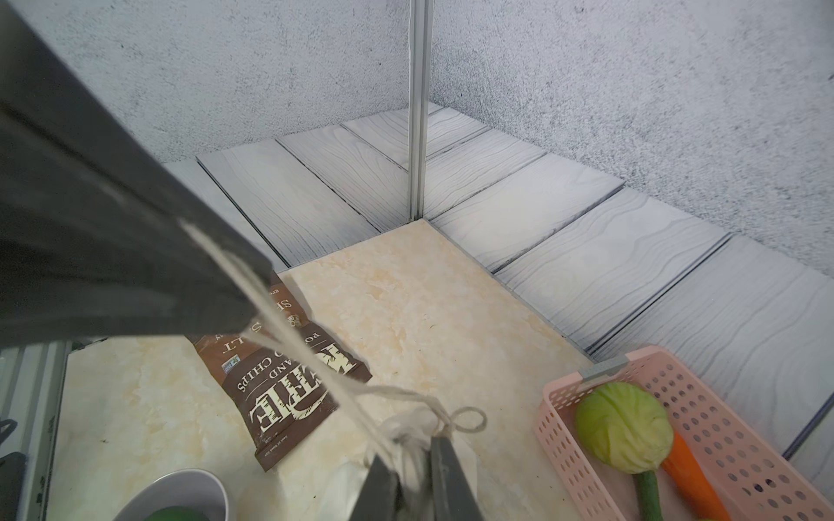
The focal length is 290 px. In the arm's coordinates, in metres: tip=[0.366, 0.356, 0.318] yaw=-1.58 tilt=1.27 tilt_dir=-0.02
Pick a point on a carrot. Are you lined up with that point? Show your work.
Carrot: pixel (682, 467)
Going straight down, the gripper lands at: (414, 444)
Offset right in the image ~ 0.324 m
Offset up in the image ~ 0.072 m (measured in the arm's xy plane; from this camera angle, the point appears below the landing spot)
Image right, in the arm's axes = (cos(yaw), sin(yaw)) = (cos(-1.58), sin(-1.58)) = (-0.009, -1.000)
Image up, in the arm's axes = (-sin(yaw), cos(yaw)) = (1.000, -0.009)
Move = offset right * image right + offset up * image up = 0.324 * (-0.009, -1.000) + 0.072 * (1.000, -0.009) = (0.069, -0.325) m
Target = tip + move = (0.366, 0.356) + (0.069, -0.325) = (0.435, 0.031) m
Distance to move = sqrt(0.069**2 + (-0.325)**2) = 0.332 m
Lined up (within 0.02 m)? 0.332 >= 0.02, so no
